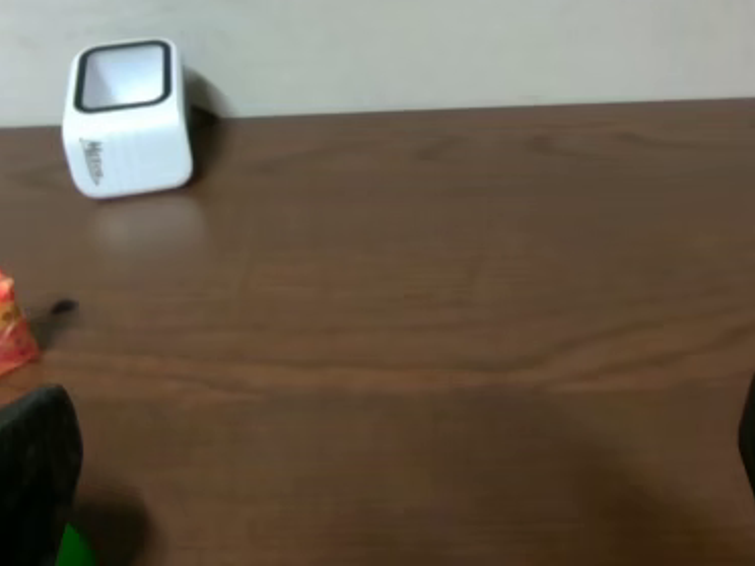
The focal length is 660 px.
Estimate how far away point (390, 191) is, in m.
0.479
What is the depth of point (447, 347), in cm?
33.9
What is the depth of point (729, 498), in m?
0.257
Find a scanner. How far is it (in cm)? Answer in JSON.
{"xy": [130, 116], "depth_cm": 47.3}
